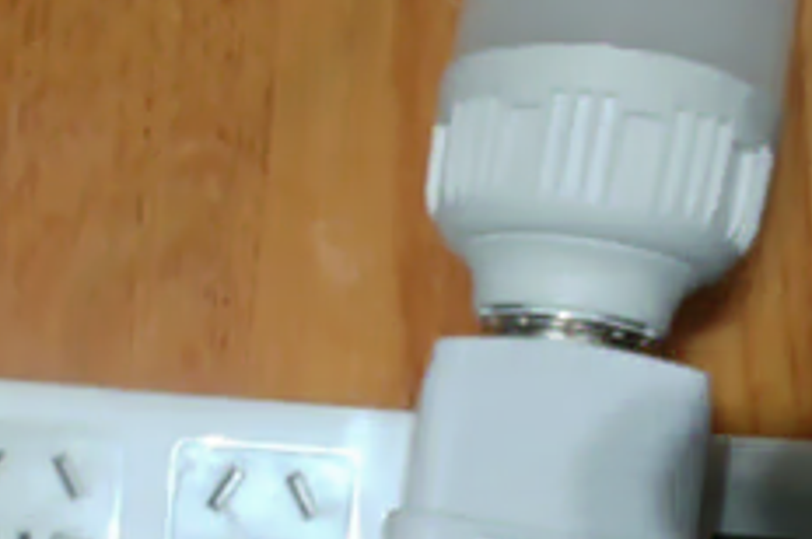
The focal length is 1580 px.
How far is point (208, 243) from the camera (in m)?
0.31
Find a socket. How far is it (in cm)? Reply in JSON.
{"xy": [22, 516], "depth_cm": 27.9}
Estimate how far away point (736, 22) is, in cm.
21.4
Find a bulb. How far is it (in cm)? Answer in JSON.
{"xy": [614, 85], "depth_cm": 20.9}
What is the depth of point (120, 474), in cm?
27.8
